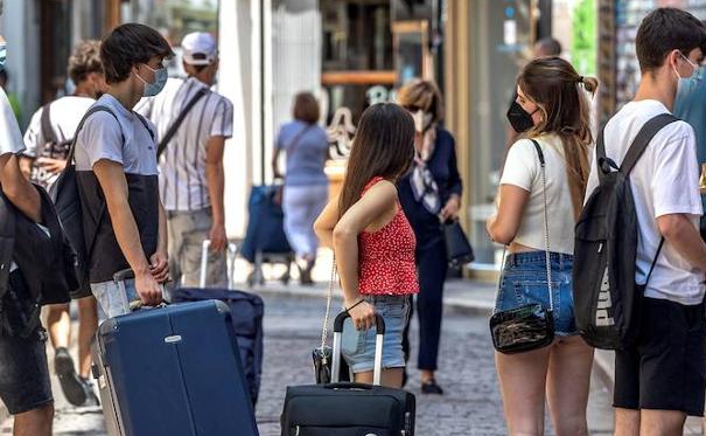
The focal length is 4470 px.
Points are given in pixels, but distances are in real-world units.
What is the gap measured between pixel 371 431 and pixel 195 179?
7663mm

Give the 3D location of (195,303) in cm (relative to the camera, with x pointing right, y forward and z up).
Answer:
(-57, 1621, -31)

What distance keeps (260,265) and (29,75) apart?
2303 cm

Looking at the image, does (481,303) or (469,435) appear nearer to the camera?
(469,435)

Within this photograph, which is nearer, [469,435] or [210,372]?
[210,372]

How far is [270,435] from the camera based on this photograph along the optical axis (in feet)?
75.7

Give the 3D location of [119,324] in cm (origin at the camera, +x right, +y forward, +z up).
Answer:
(-83, 1587, -38)

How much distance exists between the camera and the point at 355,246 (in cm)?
1619

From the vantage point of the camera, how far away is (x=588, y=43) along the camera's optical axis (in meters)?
43.0

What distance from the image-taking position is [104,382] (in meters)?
16.1

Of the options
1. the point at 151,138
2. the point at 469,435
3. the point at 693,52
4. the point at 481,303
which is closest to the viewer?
the point at 693,52

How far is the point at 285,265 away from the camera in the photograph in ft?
142

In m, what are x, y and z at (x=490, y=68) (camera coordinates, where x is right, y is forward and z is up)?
(1.45, 46.96, 1.57)

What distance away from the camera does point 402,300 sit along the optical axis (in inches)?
653

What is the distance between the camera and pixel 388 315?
1644cm

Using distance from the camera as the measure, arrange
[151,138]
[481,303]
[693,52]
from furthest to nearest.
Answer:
[481,303] → [151,138] → [693,52]

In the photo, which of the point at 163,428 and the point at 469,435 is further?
the point at 469,435

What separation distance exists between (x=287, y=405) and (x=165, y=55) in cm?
319

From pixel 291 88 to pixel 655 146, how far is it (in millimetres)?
43312

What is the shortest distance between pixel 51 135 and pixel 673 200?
10742mm

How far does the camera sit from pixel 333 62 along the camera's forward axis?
190 feet

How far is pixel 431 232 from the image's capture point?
85.1 feet

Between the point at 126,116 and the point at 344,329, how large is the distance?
1.45 m
